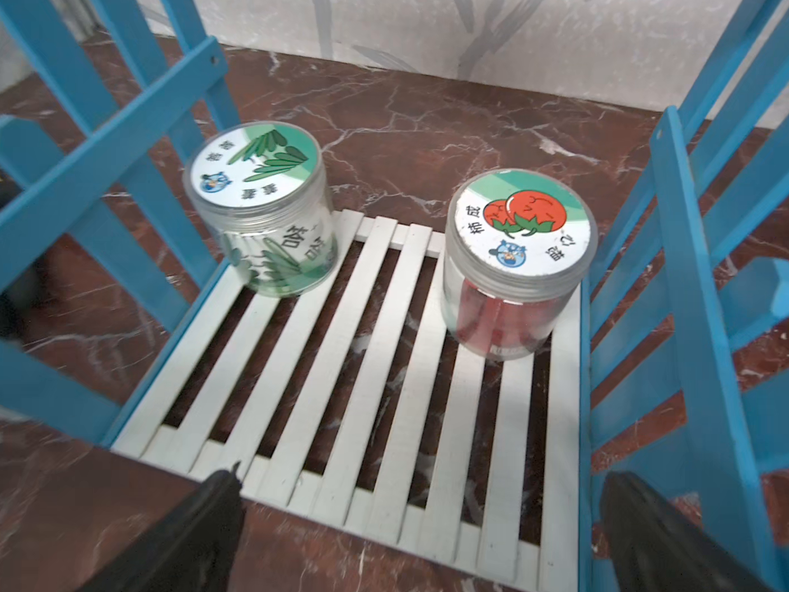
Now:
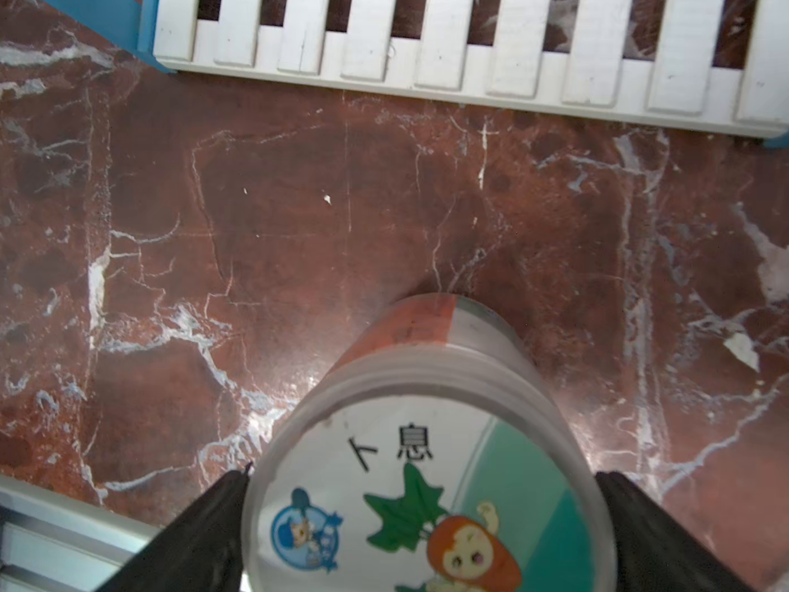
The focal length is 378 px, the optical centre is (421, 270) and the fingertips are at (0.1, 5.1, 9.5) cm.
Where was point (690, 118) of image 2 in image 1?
[507, 583]
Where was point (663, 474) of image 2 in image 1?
out of view
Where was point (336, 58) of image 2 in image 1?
[256, 481]
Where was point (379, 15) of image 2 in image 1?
[299, 450]
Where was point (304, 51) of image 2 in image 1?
[237, 467]
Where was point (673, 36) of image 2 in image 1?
[492, 512]
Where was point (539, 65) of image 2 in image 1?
[403, 517]
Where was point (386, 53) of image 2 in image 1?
[294, 484]
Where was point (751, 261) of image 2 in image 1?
out of view
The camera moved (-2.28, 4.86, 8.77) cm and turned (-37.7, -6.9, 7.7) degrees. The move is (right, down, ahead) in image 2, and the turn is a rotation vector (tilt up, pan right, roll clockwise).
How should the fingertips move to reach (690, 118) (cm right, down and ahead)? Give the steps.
In image 1: (507, 583)
Lens distortion: small, but non-square pixels can throw off triangulation
Estimated depth ≈ 14.6 cm
Right of the camera ≈ 10.4 cm
Down from the camera ≈ -5.5 cm
From the fingertips = (right, down, depth) - fingertips = (10.4, -5.5, 14.6) - (0.1, 5.1, 9.5) = (10.3, -10.6, 5.1) cm
If I closed now, would that point be between the fingertips? no
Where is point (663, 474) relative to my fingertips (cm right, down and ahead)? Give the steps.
In image 1: out of view, so can't triangulate
Estimated depth ≈ 16.4 cm
Right of the camera ≈ 10.6 cm
Down from the camera ≈ 8.2 cm
From the fingertips = (right, down, depth) - fingertips = (10.6, 8.2, 16.4) - (0.1, 5.1, 9.5) = (10.5, 3.1, 6.9) cm
If I closed now, would that point be between the fingertips? no
